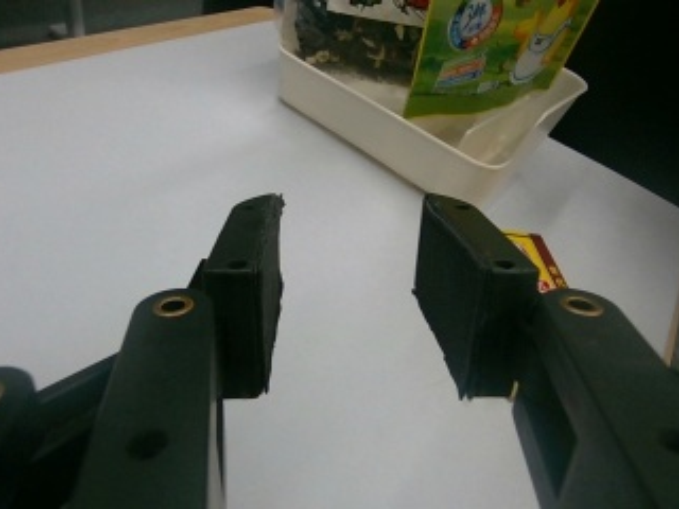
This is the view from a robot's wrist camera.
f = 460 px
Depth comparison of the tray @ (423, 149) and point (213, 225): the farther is the tray @ (423, 149).
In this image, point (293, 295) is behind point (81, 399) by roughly 0.21 m.
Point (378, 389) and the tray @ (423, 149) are 0.19 m apart.
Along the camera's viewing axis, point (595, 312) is 0.07 m out.
